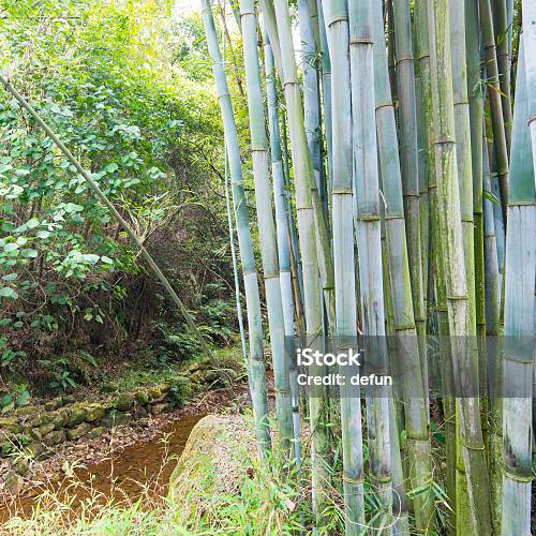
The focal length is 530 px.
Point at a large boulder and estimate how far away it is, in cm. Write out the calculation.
Pixel: (212, 458)
Edges: (177, 499), (242, 419)
Size in pixels = sqrt((242 - 177)^2 + (499 - 419)^2) = 103 px
True size: about 67.9 cm
Depth = focal length * true size / size in pixels = 530 * 67.9 / 103 = 349.4 cm
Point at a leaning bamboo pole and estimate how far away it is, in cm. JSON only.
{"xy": [402, 326], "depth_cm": 205.8}
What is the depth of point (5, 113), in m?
5.33
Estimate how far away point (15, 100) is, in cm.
532.2
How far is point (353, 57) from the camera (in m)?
1.82
